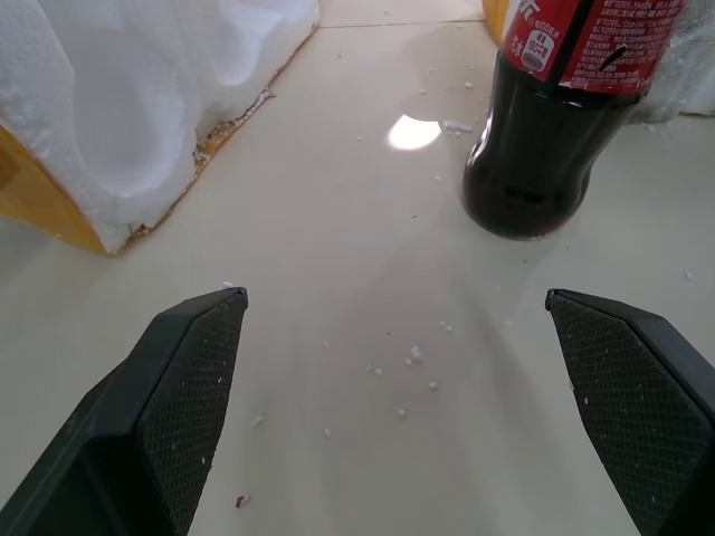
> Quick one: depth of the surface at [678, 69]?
23.4 centimeters.
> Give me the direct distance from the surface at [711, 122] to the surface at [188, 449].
33.6 centimeters.
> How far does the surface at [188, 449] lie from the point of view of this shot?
6.9 centimeters.
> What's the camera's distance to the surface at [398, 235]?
20.7 centimeters.
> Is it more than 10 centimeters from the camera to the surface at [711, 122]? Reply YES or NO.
YES.
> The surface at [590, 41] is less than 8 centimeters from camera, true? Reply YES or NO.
NO.
